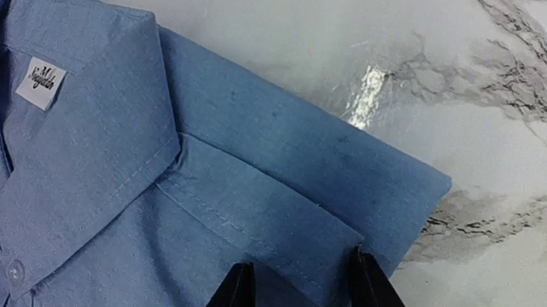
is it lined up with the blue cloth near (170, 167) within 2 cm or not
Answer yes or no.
no
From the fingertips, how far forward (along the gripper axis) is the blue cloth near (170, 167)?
1.0 in or so.
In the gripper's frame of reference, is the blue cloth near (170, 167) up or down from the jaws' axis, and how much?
It's 0.9 in up.
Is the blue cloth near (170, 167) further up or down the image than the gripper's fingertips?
In the image, the blue cloth near (170, 167) appears further up.
